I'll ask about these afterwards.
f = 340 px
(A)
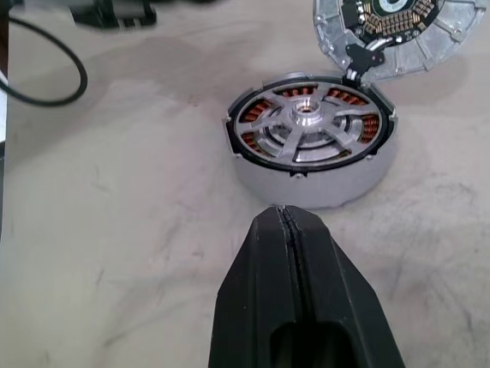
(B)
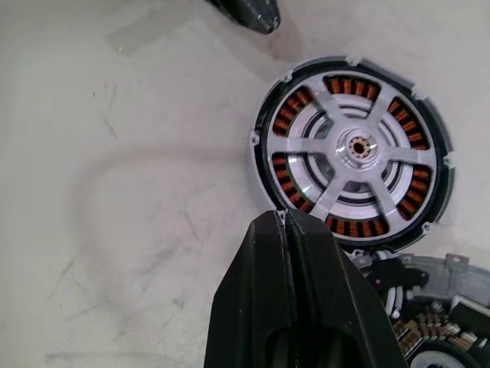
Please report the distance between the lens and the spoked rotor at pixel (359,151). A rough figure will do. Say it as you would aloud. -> one hundred sixty-one millimetres
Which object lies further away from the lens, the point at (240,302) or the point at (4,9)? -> the point at (4,9)
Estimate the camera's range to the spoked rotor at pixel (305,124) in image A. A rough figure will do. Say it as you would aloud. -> one hundred eighty-four millimetres
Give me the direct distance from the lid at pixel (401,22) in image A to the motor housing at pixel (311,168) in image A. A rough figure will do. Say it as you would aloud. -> one hundred five millimetres
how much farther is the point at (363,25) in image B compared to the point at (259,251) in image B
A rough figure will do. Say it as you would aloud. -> one hundred twenty-six millimetres
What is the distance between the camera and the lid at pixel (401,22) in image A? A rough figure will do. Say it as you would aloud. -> one hundred ninety millimetres
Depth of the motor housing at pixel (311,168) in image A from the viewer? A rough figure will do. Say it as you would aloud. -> one hundred sixty-three millimetres
